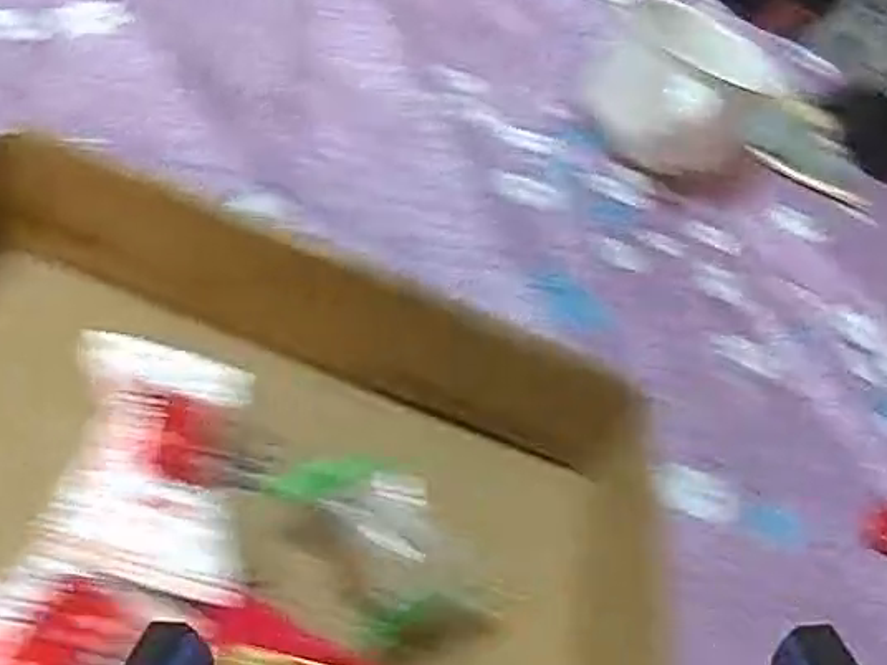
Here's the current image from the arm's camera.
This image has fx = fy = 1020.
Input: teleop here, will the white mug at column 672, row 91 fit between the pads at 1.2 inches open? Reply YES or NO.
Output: NO
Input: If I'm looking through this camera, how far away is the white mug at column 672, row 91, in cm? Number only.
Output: 43.1
